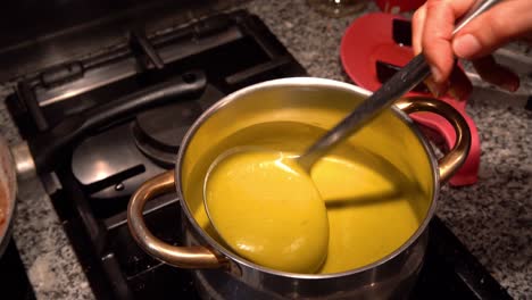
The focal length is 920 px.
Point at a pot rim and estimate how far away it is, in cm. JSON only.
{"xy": [304, 84], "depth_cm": 74.7}
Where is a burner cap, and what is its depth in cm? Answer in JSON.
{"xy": [165, 130], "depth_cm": 85.4}
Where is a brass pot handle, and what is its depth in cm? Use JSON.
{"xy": [158, 244], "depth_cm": 64.1}
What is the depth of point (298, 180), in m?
0.754
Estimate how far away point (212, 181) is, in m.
0.738
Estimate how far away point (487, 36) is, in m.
0.651
